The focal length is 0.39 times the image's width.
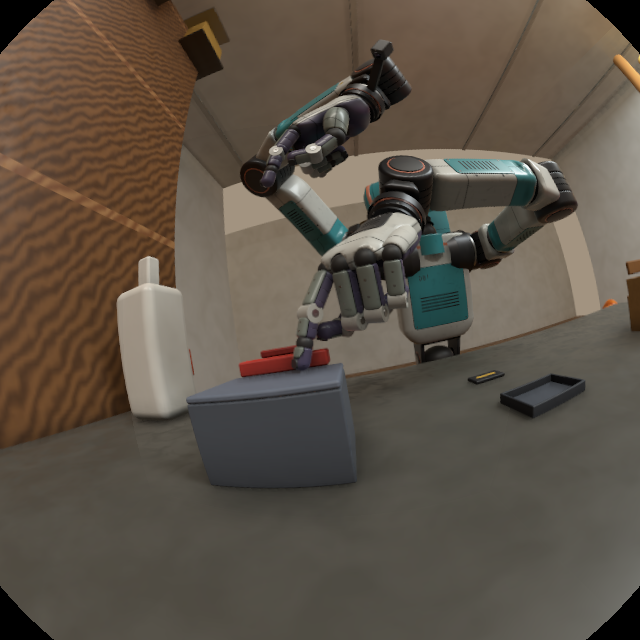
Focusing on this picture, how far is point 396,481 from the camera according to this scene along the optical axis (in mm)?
118

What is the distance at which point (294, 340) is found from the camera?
16.330ft

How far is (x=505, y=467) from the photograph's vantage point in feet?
0.305

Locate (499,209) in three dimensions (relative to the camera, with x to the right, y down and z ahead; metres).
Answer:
(4.352, -2.679, 4.579)

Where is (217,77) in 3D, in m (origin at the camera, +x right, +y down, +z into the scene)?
(-0.841, -1.991, 1.241)

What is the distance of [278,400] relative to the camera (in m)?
0.133

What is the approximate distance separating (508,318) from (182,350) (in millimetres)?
6009

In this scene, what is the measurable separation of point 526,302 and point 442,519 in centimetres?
642.9

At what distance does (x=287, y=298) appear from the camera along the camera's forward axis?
5.037 m

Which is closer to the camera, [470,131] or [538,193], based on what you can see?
[538,193]

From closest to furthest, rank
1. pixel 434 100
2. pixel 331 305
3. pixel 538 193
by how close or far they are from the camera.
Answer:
pixel 538 193, pixel 434 100, pixel 331 305

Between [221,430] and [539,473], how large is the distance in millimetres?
182

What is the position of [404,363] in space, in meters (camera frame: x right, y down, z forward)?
(1.666, 0.857, 4.706)

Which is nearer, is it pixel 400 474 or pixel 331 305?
pixel 400 474

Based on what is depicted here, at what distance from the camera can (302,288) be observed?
197.35 inches

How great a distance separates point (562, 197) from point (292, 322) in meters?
4.862

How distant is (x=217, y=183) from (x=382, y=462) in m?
3.485

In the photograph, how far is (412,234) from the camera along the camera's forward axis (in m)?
0.195

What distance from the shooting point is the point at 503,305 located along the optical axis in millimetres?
4494

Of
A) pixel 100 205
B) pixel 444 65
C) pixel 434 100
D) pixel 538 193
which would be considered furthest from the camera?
pixel 434 100

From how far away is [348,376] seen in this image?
459.5 centimetres

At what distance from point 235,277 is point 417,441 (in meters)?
5.481

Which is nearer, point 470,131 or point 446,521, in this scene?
point 446,521
